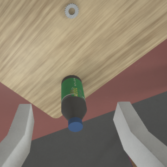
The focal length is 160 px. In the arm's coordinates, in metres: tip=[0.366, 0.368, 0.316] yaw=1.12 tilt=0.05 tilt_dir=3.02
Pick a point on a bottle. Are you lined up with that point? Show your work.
Bottle: pixel (73, 102)
Where the gripper would land: (66, 24)
Gap right in the picture ≈ 0.015 m
Gap up in the picture ≈ -0.138 m
Picture right, in the arm's axes = (cos(yaw), sin(yaw)) = (cos(1.12), sin(1.12)) = (0.436, 0.900)
Picture up, in the arm's axes = (-sin(yaw), cos(yaw)) = (-0.900, 0.436)
Move = gap right × picture right + gap up × picture up = 0.015 × (0.436, 0.900) + (-0.138) × (-0.900, 0.436) = (0.131, -0.047) m
Target = tip + move = (0.366, 0.368) + (0.131, -0.047) = (0.497, 0.321) m
Length of the move = √(0.131² + (-0.047)²) = 0.139 m
Lined up (within 0.02 m)? 0.139 ≥ 0.02, so no
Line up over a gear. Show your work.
Gear: pixel (69, 7)
Where the gripper would land: (66, 24)
Gap right in the picture ≈ 0.007 m
Gap up in the picture ≈ 0.036 m
Picture right, in the arm's axes = (cos(yaw), sin(yaw)) = (cos(1.12), sin(1.12)) = (0.436, 0.900)
Picture up, in the arm's axes = (-sin(yaw), cos(yaw)) = (-0.900, 0.436)
Move = gap right × picture right + gap up × picture up = 0.007 × (0.436, 0.900) + 0.036 × (-0.900, 0.436) = (-0.029, 0.022) m
Target = tip + move = (0.366, 0.368) + (-0.029, 0.022) = (0.337, 0.390) m
Length of the move = √((-0.029)² + 0.022²) = 0.036 m
Lined up to begin with (within 0.02 m)? 0.036 ≥ 0.02, so no
